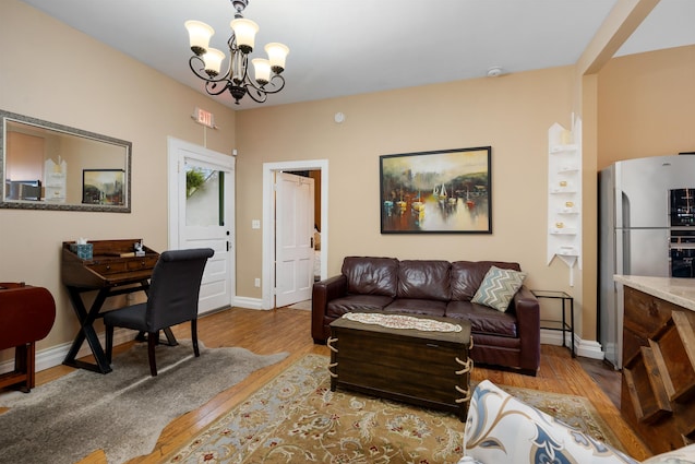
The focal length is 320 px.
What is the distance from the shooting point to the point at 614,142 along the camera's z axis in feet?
10.8

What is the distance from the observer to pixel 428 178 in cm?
378

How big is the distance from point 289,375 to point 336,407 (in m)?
0.62

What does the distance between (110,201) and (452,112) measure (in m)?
3.80

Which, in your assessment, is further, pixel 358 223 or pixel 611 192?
pixel 358 223

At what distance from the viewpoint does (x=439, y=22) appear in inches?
105

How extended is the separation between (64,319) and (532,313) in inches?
160

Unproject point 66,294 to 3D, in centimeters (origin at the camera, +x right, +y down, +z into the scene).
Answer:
(-251, 56, 282)

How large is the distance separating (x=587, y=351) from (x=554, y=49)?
292 centimetres

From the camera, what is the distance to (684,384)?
1.42 metres

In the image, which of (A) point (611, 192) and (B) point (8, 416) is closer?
(B) point (8, 416)

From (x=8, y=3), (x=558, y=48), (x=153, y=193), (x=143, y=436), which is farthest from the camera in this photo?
(x=153, y=193)

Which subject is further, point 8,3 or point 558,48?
point 558,48

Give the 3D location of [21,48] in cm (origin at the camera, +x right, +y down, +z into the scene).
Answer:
(-256, -144, 249)

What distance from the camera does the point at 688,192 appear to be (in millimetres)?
2530

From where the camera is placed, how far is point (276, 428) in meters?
1.91

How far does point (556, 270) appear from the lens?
11.1 ft

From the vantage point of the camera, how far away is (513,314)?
285cm

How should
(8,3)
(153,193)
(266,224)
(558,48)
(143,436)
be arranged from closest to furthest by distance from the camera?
(143,436) < (8,3) < (558,48) < (153,193) < (266,224)

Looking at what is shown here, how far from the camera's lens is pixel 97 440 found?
1802mm

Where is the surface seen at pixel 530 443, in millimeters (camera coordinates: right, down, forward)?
(404, 466, 694)

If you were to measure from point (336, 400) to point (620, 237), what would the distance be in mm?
2760

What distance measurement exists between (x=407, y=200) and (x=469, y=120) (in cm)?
115
